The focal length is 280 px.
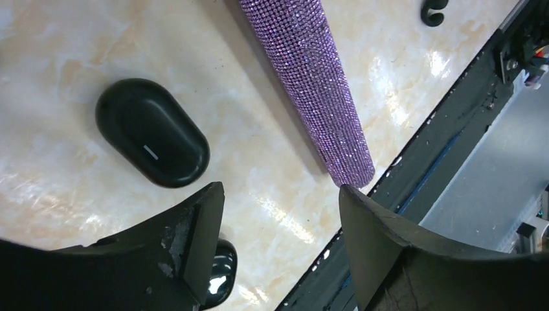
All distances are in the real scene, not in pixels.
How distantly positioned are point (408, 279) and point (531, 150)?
62.8 cm

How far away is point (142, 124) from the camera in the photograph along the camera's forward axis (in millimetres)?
138

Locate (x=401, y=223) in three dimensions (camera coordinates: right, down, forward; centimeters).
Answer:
(4.0, 2.3, 9.2)

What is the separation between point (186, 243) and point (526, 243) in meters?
0.853

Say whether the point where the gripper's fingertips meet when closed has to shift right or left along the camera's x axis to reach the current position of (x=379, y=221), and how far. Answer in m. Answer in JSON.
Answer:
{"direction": "right", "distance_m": 0.033}

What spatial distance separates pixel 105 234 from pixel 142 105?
8.6 cm

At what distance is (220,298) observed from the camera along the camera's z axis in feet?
0.663

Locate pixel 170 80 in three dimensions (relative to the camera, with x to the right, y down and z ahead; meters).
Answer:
(-0.062, -0.043, 0.159)

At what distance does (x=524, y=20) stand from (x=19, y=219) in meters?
0.512

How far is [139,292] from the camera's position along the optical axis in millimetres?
64

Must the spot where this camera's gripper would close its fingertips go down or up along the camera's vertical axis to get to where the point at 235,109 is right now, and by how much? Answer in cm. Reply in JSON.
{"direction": "up", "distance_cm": 5.0}

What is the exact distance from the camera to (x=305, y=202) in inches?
9.78

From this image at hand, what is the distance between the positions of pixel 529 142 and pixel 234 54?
1.895 feet

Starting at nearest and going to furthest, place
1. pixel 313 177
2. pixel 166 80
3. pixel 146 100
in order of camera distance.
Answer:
pixel 146 100
pixel 166 80
pixel 313 177

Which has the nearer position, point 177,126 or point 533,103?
point 177,126

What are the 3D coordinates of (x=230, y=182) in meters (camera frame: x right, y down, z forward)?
(-0.035, 0.019, 0.201)

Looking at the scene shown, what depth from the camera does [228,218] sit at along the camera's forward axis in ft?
0.688

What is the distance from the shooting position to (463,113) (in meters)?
0.340

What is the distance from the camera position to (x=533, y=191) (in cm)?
61.0

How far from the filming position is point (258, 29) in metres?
0.154

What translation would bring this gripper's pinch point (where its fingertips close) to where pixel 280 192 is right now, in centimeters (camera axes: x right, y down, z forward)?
(0.1, 1.1, 8.0)

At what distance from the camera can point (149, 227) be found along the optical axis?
87mm

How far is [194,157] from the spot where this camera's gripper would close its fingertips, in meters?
0.051

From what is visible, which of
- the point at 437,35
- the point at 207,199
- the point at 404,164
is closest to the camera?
the point at 207,199

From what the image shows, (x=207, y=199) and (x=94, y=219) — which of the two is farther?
(x=94, y=219)

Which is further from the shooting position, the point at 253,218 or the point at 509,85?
the point at 509,85

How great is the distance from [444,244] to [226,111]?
14.4 cm
